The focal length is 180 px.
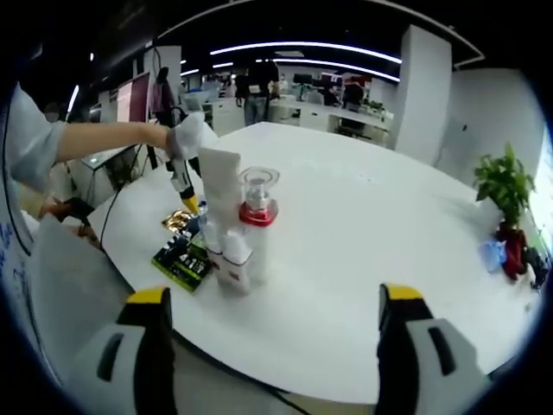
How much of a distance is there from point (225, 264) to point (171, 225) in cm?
21.2

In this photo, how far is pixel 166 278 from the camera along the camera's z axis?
23.9 cm

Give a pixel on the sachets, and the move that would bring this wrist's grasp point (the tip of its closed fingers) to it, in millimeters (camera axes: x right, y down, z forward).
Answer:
(181, 258), offset (-171, 32, 146)

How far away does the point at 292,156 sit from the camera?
0.648 m

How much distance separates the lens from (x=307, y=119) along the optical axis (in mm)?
2206

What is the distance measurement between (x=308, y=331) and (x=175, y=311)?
18.6cm

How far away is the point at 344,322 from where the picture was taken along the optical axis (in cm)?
20.2

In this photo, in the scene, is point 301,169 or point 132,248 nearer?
point 132,248

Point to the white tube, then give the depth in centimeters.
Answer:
(222, 199), 19.4 centimeters

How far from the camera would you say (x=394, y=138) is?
2088 millimetres

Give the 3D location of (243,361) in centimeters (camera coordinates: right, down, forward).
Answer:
(-3.8, 18.6, 15.7)

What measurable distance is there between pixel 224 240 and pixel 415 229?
1.447 ft

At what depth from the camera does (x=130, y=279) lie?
8.69 inches

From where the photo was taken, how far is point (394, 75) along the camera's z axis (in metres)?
3.184

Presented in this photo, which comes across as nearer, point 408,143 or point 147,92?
point 147,92

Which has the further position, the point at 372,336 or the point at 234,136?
the point at 234,136

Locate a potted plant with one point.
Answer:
(504, 185)

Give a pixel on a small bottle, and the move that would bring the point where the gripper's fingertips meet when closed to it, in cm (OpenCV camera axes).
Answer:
[234,264], offset (-5.7, 0.9, 6.6)

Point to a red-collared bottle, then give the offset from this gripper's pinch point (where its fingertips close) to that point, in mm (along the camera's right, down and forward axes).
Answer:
(256, 220), offset (-31, -41, 56)

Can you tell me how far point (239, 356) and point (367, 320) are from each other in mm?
181

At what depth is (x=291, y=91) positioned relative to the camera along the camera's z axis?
4182 millimetres

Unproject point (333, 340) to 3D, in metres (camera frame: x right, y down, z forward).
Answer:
(0.075, 0.174, 0.181)
